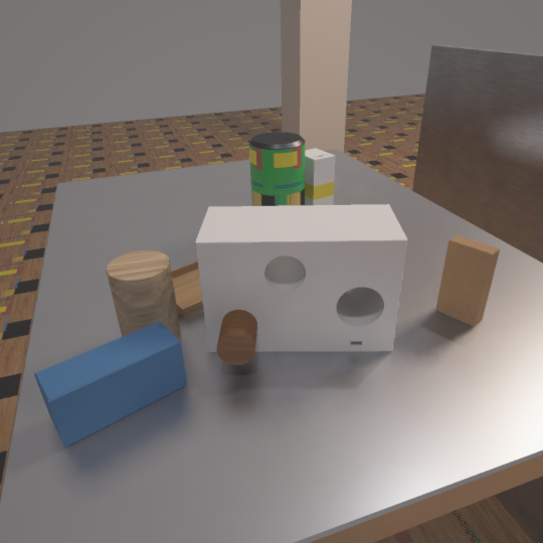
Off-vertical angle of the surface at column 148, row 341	90 deg
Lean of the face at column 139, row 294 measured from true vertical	0 deg
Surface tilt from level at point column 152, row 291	90 deg
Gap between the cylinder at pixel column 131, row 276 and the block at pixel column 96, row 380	8 millimeters
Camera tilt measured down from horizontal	30 deg
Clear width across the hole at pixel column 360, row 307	38 millimeters
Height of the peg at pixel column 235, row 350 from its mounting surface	33 millimeters
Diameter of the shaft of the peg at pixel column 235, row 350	30 millimeters
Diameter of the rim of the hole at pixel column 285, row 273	32 millimeters
